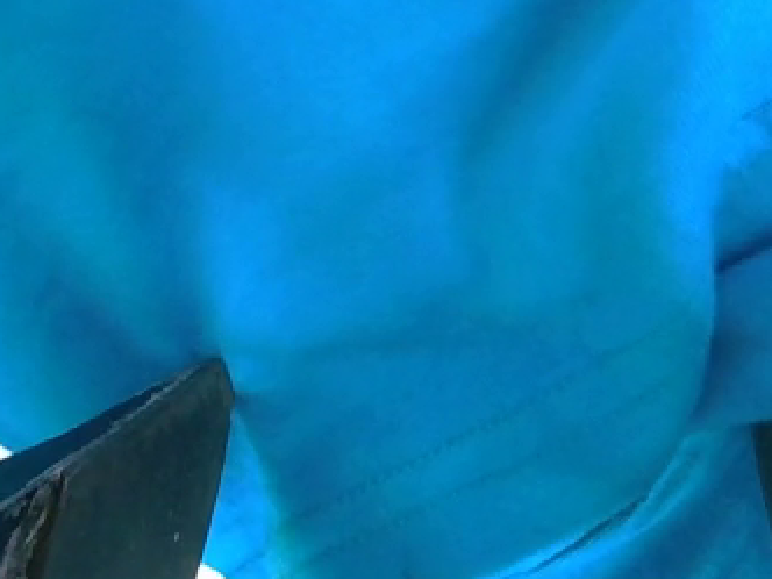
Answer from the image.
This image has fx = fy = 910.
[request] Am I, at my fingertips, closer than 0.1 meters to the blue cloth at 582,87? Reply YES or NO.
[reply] YES
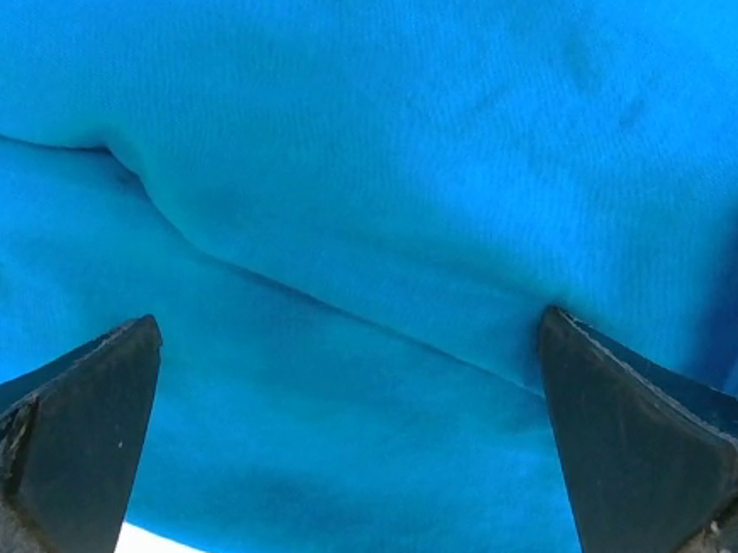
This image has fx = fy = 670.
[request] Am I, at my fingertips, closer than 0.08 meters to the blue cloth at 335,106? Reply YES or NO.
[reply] YES
